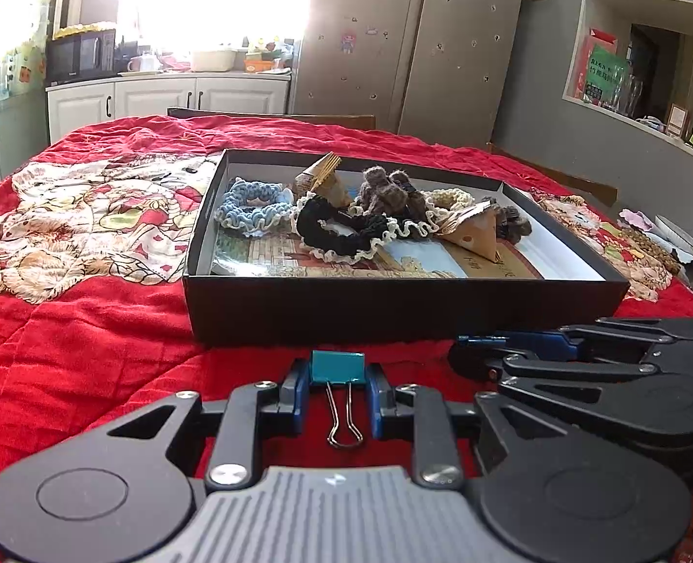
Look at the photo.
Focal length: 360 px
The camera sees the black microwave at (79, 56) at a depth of 120 centimetres.
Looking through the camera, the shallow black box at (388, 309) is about 18 centimetres away.
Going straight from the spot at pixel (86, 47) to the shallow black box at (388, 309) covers 205 centimetres.
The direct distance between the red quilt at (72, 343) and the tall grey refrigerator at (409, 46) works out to 151 centimetres.
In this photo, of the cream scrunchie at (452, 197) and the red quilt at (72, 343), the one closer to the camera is the red quilt.
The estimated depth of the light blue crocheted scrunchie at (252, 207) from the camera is 27 centimetres.
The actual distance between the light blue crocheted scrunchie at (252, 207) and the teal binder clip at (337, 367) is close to 16 centimetres.
